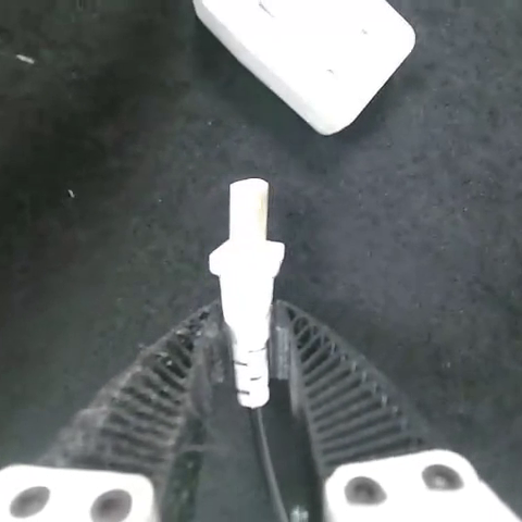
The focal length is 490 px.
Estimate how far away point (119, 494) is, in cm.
7.2
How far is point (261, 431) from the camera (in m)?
0.14
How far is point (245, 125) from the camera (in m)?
0.13
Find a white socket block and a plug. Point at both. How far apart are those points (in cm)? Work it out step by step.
White socket block: at (307, 50), depth ~ 11.1 cm
Plug: at (248, 285), depth ~ 11.2 cm
Difference in the image plane ~ 5.5 cm
Depth difference = 11.2 - 11.1 = 0.1 cm
Total distance = sqrt(difference in the image plane**2 + depth difference**2) = sqrt(5.5**2 + 0.1**2) = 5.5 cm
